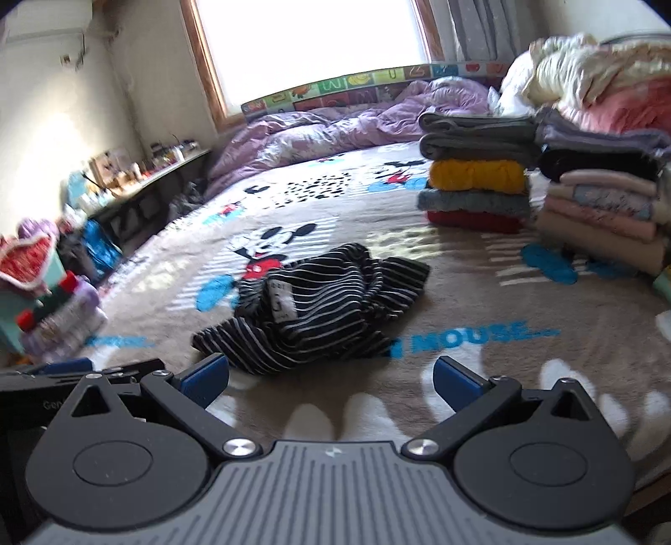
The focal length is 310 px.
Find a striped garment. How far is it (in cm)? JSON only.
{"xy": [313, 309], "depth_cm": 36.2}
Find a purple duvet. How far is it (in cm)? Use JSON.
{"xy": [276, 141], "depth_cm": 161.9}
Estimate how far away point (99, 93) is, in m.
1.538
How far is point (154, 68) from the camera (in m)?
1.671
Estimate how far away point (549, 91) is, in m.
0.629
